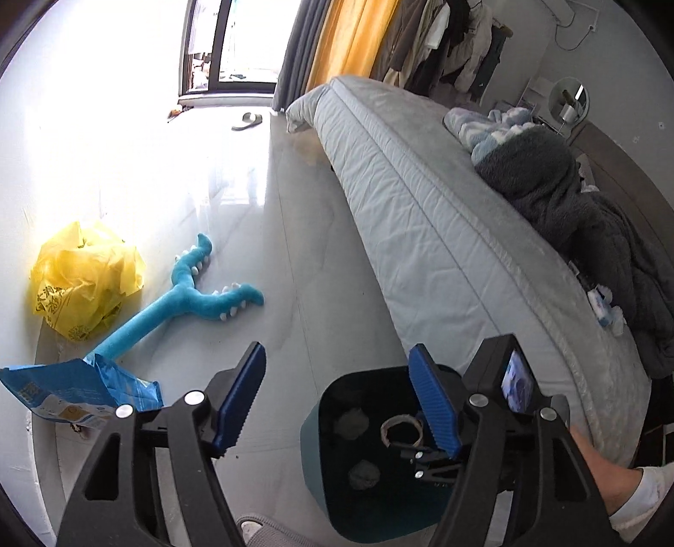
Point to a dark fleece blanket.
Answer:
(565, 201)

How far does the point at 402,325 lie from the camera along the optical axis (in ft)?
1.49

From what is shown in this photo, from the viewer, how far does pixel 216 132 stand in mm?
1168

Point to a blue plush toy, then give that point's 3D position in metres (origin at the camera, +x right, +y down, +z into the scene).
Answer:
(184, 295), at (-0.358, 0.049, 0.542)

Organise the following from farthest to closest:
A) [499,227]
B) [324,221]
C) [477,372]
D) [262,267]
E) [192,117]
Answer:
[192,117] → [324,221] → [262,267] → [499,227] → [477,372]

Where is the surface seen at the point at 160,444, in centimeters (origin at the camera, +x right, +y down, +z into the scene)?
(-6.1, 5.9, 6.1)

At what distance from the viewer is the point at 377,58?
4.392 ft

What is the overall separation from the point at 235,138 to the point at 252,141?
10.2 cm

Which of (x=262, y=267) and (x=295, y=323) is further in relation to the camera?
(x=262, y=267)

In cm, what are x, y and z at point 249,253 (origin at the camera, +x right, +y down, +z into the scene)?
(-25.3, -6.0, 73.0)

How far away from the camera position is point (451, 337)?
343mm

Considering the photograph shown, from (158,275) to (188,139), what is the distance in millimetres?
894

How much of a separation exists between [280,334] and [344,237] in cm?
40.6

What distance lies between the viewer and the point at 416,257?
1.357 ft

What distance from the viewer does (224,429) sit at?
67 millimetres

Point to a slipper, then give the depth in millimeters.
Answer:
(248,121), 1288 millimeters

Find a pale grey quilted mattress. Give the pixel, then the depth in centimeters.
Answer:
[424,218], 41.0 centimeters

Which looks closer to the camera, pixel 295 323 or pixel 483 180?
pixel 483 180

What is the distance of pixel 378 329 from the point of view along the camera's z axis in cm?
67.6

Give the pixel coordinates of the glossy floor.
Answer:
[295,252]

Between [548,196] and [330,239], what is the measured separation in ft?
2.11

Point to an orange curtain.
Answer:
(355, 34)

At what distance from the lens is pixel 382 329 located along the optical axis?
0.68 meters
